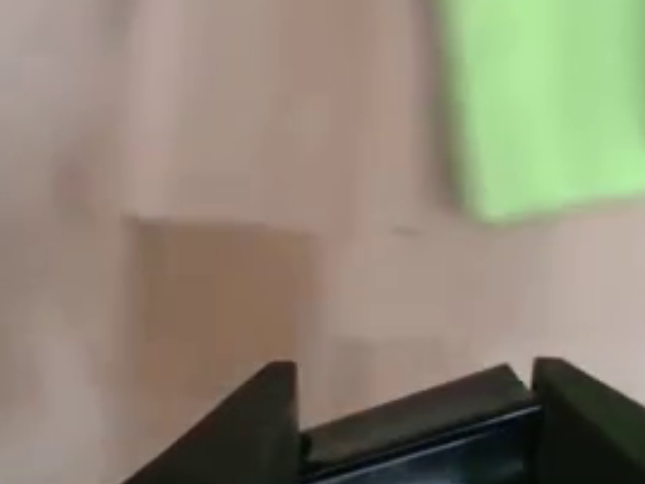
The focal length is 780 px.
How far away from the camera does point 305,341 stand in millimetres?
153

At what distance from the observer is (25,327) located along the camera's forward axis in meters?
0.141

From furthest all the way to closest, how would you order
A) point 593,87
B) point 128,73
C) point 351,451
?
1. point 593,87
2. point 128,73
3. point 351,451

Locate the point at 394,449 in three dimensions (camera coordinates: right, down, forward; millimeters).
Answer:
(9, 25, 94)

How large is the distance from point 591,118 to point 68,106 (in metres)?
0.103

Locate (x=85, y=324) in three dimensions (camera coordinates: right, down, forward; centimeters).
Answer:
(-4.3, 1.5, 14.3)

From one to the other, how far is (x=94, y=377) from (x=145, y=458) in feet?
0.061

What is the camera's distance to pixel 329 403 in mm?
156

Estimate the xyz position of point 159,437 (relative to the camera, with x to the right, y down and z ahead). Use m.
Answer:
(-0.031, 0.037, 0.149)

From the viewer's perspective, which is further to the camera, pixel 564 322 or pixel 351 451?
pixel 564 322

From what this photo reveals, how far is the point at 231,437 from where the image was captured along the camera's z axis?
0.079 metres

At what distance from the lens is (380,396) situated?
158 mm

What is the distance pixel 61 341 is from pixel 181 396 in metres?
0.024

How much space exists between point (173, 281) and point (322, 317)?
3.0cm

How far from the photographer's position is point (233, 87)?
145mm

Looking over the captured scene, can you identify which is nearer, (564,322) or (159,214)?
(159,214)

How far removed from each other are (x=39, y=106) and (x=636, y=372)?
0.135 metres

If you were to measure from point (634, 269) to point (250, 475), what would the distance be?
0.404 feet

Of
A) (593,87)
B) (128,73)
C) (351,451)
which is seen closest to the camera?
(351,451)

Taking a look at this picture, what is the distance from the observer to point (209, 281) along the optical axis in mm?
148

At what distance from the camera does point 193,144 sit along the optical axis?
0.473ft

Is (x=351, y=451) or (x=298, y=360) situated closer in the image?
(x=351, y=451)

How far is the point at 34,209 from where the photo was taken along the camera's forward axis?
0.139m
